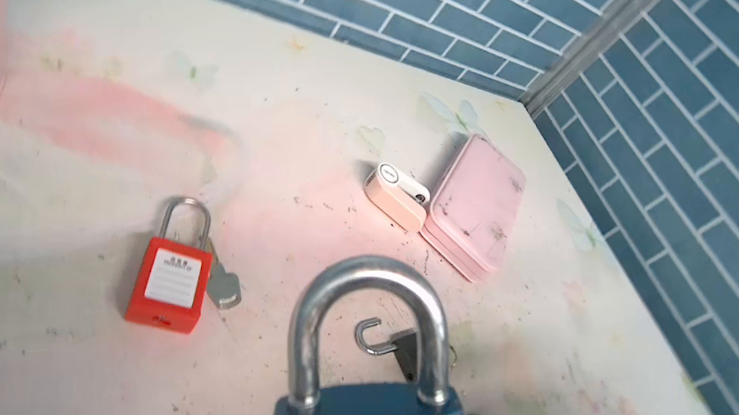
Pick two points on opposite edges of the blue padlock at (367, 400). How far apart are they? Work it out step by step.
True size ≈ 3.5 cm
Edge pixels: (278, 400), (459, 400)
Apparent size = 459 − 278 = 181 px
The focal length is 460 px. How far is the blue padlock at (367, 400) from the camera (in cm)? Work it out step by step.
Depth = focal length × true size / apparent size = 460 × 3.5 / 181 = 8.9 cm
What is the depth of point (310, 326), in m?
0.088
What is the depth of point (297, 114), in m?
0.466
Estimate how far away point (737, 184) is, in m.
0.614
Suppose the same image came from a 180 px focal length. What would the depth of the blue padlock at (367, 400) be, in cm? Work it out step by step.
Depth = focal length × true size / apparent size = 180 × 3.5 / 181 = 3.5 cm
